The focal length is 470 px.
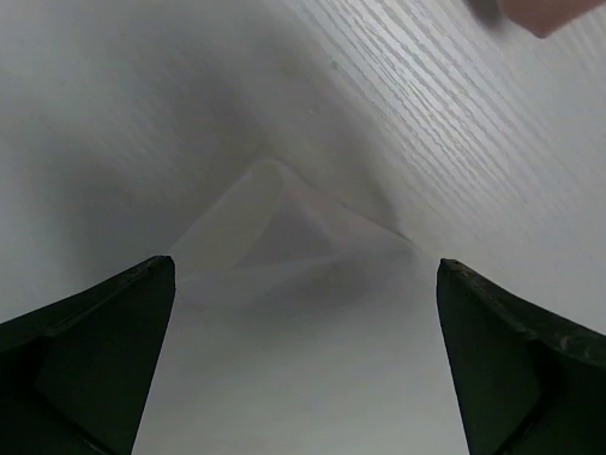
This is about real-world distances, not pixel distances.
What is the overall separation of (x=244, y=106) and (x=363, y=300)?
0.294 feet

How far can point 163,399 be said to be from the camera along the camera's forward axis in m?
0.210

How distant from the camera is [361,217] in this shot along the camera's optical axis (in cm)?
18.0

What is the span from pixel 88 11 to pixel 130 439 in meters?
0.131

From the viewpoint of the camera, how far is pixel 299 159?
0.172 m

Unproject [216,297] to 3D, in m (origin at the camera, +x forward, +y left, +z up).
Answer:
(0.192, 0.035, -0.028)

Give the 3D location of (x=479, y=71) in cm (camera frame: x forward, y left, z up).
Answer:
(16.0, -6.1, 5.4)

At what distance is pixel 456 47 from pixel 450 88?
0.014 m

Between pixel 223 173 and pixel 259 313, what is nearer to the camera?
pixel 223 173

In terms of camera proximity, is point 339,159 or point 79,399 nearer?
point 79,399

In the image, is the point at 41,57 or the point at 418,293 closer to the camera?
the point at 41,57

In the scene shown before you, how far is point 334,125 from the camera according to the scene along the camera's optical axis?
0.548ft

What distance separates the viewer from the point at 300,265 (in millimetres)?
187

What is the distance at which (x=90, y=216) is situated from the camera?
180 millimetres

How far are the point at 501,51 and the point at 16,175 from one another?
17.9 cm

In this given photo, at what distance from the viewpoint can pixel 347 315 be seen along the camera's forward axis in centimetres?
19.5

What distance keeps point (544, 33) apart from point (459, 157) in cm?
5.2

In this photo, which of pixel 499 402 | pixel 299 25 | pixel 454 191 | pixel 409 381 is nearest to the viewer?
pixel 499 402

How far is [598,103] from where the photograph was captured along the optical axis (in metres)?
0.164

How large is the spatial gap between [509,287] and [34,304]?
193 mm

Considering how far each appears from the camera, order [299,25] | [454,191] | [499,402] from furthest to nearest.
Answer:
1. [454,191]
2. [299,25]
3. [499,402]

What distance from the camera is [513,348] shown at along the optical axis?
0.289 ft

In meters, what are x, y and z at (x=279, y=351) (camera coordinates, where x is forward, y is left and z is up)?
(0.202, 0.010, -0.052)
